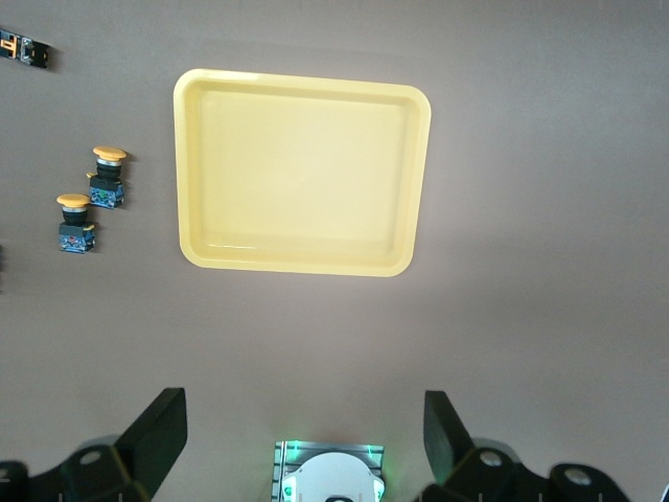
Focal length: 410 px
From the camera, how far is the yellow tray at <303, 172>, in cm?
57.2 cm
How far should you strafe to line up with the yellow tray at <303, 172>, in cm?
left by 3.2 cm
